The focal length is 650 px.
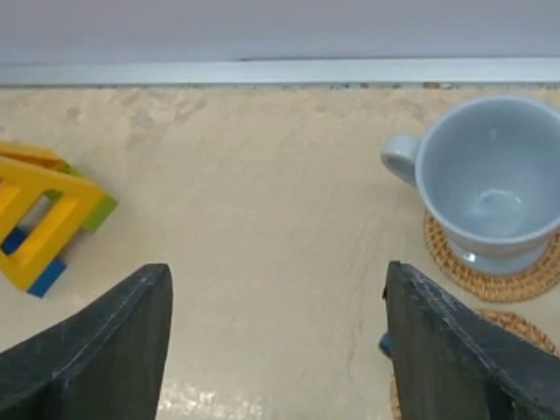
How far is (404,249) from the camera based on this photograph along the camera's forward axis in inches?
17.46

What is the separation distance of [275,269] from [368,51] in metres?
0.19

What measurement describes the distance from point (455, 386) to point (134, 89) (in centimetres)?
50.9

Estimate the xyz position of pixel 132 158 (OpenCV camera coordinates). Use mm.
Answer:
(-121, -42, 531)

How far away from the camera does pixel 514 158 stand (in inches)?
15.00

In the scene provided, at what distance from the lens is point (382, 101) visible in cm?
48.9

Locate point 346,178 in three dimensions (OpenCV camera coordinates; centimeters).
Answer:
(4.9, -2.3, 47.4)

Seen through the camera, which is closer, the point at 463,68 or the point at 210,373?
the point at 210,373

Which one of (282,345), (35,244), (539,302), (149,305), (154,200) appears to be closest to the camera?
(149,305)

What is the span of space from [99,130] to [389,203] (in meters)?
0.26

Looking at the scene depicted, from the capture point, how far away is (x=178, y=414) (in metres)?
0.44

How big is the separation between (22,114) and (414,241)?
1.209 feet

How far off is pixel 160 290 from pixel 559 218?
245 mm

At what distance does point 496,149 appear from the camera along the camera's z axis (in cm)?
37.8

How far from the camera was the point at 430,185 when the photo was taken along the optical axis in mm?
357

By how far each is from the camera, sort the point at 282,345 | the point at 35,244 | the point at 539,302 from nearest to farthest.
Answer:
the point at 539,302, the point at 282,345, the point at 35,244

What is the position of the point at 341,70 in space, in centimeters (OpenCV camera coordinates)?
(5.0, -11.3, 52.0)

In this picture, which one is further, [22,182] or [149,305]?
[22,182]

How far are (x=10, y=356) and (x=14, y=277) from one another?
0.41 m

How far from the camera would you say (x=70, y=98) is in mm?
574

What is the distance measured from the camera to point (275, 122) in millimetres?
507

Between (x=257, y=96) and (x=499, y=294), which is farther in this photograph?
(x=257, y=96)

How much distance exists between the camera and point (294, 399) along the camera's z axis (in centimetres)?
42.7
